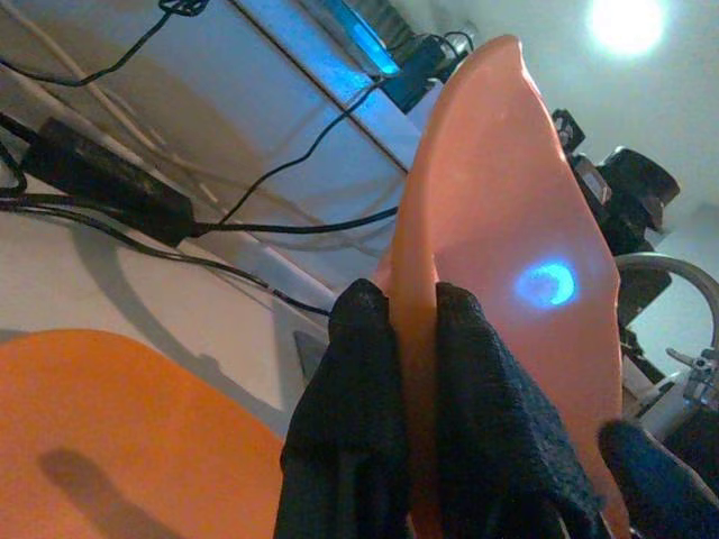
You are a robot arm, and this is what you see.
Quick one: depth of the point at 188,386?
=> Around 24.6cm.
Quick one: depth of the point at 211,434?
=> Somewhere near 24.4cm.
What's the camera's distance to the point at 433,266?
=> Approximately 8.3cm.
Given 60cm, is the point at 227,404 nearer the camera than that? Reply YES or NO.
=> YES
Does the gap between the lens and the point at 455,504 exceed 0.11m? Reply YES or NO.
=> NO
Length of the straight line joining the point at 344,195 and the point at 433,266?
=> That's roughly 43.0cm.
